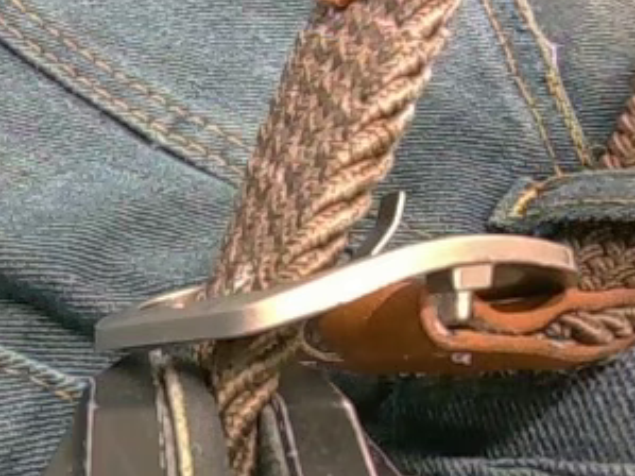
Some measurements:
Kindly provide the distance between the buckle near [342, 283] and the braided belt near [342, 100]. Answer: Looks like 1.7 centimetres.
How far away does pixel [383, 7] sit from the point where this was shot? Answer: Somewhere near 8.4 centimetres.
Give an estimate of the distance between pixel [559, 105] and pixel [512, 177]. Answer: Roughly 2.3 centimetres in a straight line.
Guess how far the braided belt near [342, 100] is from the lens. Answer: Depth: 8.0 centimetres.
